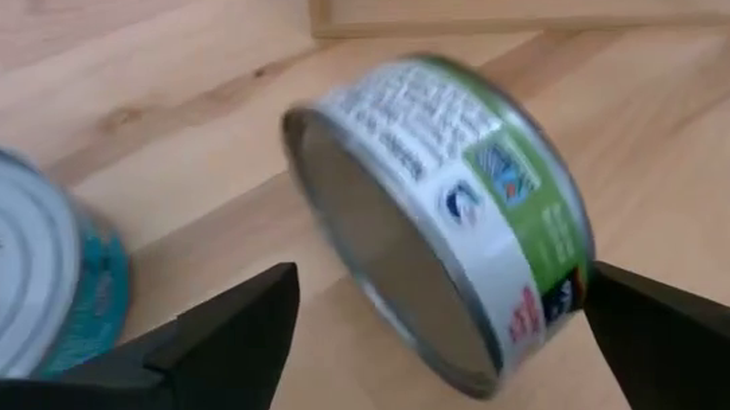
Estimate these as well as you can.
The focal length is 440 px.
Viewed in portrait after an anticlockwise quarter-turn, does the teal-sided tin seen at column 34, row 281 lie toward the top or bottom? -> bottom
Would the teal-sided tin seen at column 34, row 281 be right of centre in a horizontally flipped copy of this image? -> yes
